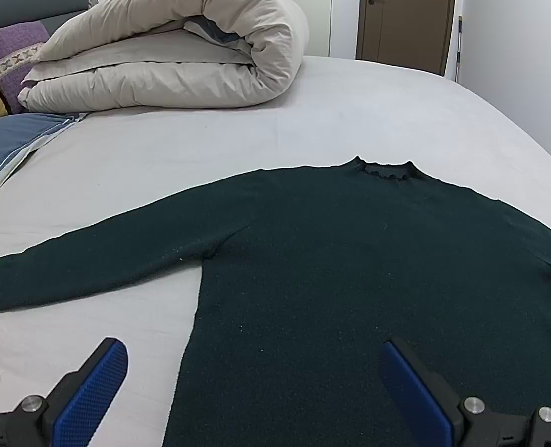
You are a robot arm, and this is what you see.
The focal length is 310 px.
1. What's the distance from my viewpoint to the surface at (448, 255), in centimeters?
I'd estimate 29.5 centimeters.
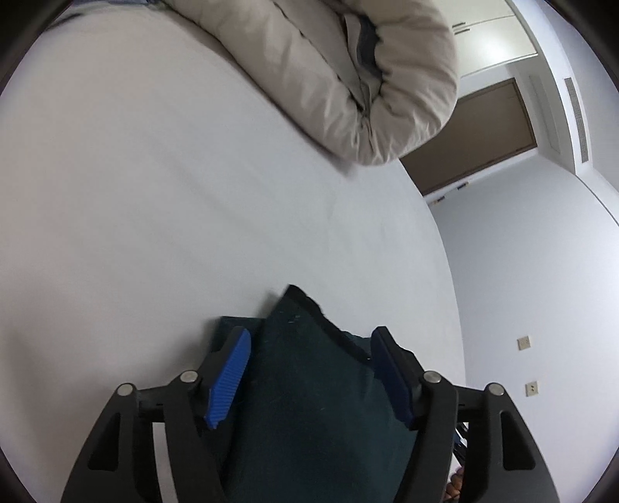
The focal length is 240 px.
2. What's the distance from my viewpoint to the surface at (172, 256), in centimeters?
I'd estimate 14.1 centimeters.
